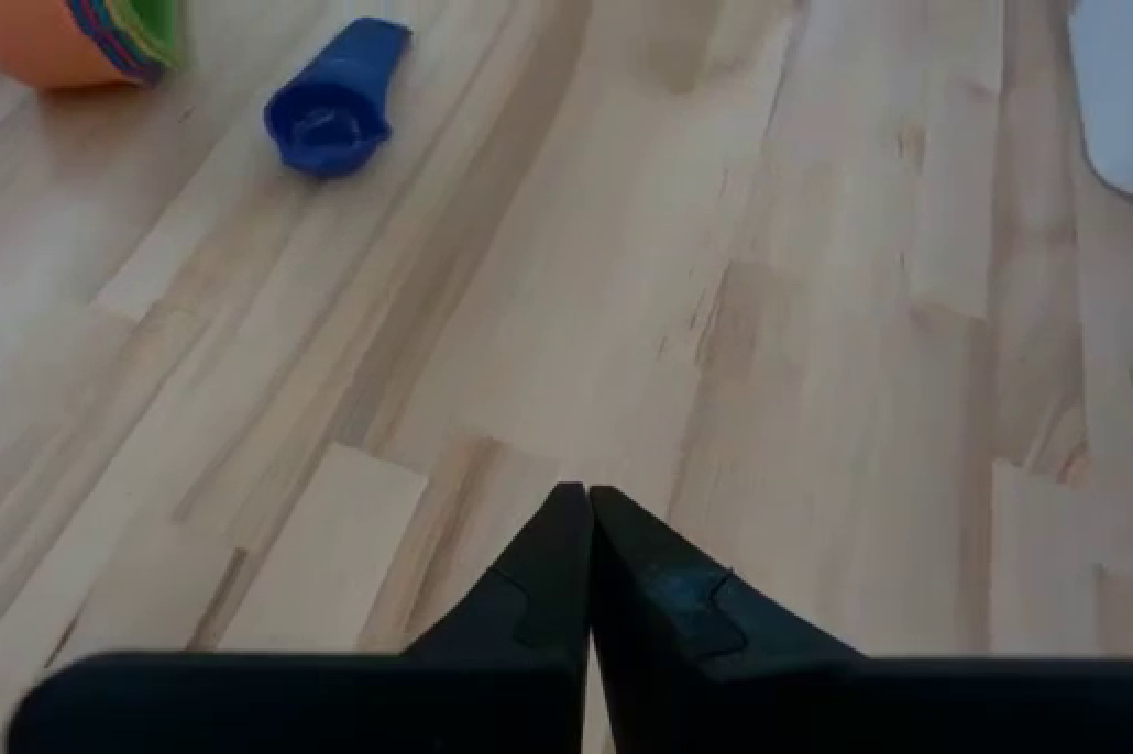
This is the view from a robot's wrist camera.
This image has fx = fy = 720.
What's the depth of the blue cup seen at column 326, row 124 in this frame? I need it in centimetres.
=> 34 cm
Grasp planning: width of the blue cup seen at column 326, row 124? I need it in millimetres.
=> 53 mm
